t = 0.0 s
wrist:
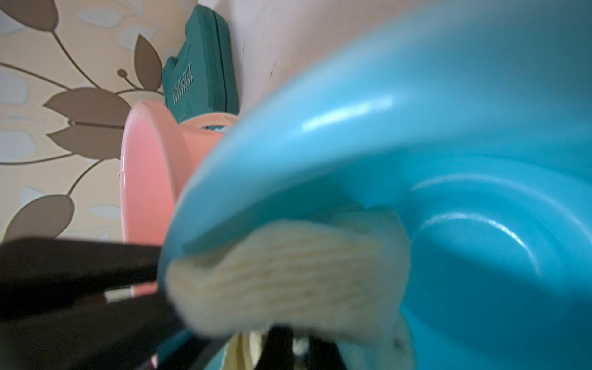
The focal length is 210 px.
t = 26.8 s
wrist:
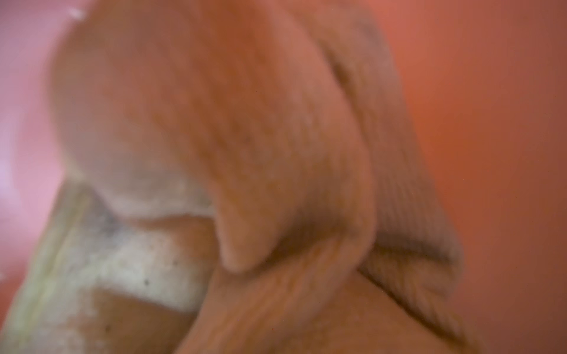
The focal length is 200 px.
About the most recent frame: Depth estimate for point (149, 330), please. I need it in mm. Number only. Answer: 69
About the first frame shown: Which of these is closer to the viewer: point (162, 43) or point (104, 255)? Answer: point (104, 255)
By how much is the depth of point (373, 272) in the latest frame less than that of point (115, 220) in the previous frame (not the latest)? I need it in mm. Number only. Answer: 507
